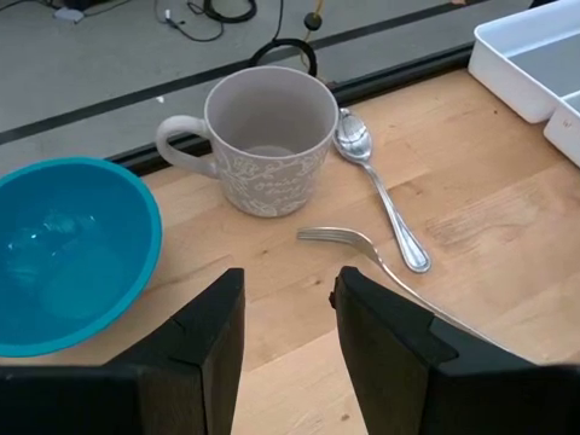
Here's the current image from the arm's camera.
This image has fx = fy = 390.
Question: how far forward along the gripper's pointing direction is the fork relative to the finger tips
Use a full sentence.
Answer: Along where the gripper points, the separation between its tips and the fork is 21.0 cm.

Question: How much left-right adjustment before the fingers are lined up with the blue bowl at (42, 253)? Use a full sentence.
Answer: The arm's lateral step to align the jaws with the blue bowl is 17.9 cm left.

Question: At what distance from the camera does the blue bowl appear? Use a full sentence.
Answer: Measured from the camera, the blue bowl is 31.6 cm away.

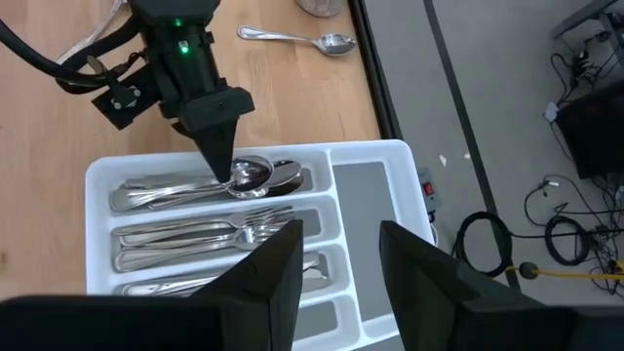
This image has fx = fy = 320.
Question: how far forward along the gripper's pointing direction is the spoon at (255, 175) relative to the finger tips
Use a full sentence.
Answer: Along where the gripper points, the separation between its tips and the spoon at (255, 175) is 26.2 cm.

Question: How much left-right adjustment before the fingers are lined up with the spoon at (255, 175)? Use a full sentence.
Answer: The arm's lateral step to align the jaws with the spoon at (255, 175) is 8.0 cm left.

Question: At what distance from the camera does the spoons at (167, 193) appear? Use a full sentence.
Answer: Measured from the camera, the spoons at (167, 193) are 35.8 cm away.

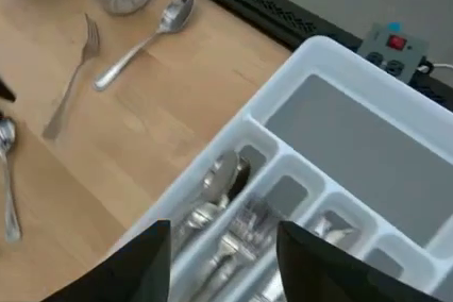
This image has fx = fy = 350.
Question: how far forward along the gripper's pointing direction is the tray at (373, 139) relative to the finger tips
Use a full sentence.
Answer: Along where the gripper points, the separation between its tips and the tray at (373, 139) is 27.8 cm.

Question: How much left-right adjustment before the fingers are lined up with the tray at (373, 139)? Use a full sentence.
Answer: The arm's lateral step to align the jaws with the tray at (373, 139) is 19.2 cm right.

